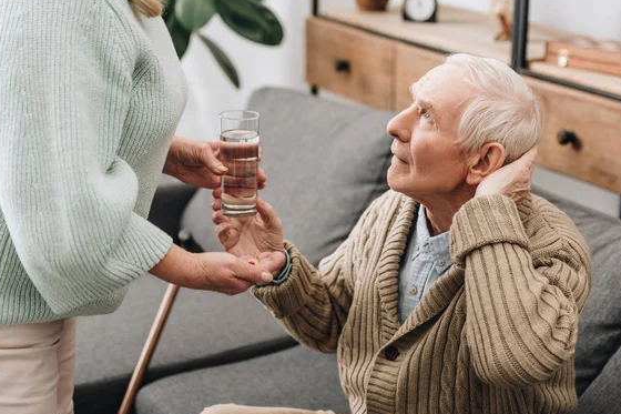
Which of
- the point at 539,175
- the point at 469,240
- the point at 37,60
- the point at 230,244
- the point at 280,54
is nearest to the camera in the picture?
the point at 37,60

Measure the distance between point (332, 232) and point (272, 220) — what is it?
732mm

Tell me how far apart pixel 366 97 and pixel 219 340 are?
1.12 meters

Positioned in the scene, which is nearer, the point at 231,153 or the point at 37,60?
the point at 37,60

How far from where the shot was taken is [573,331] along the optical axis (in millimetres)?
1381

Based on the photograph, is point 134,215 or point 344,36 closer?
point 134,215

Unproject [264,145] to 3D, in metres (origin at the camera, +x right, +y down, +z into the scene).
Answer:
(-0.14, -0.18, 2.81)

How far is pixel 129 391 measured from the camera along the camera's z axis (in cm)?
215

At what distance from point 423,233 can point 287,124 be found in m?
1.22

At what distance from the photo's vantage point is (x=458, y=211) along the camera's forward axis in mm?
1463

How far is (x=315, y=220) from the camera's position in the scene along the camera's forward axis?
246 centimetres

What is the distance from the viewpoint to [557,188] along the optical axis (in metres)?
2.81

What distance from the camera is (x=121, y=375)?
221 cm

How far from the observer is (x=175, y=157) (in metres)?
1.74

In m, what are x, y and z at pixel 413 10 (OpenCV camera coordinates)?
(0.33, -0.63, 3.05)

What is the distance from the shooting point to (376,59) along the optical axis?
3.04m

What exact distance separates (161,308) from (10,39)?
1134mm

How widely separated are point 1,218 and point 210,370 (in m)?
0.99

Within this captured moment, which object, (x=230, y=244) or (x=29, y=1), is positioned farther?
(x=230, y=244)

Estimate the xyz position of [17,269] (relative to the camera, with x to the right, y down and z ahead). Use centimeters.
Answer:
(-42, 9, 136)

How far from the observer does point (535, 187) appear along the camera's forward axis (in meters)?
2.08

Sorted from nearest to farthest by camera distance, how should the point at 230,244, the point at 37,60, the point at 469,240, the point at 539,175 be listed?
the point at 37,60 < the point at 469,240 < the point at 230,244 < the point at 539,175

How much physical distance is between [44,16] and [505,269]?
73 cm
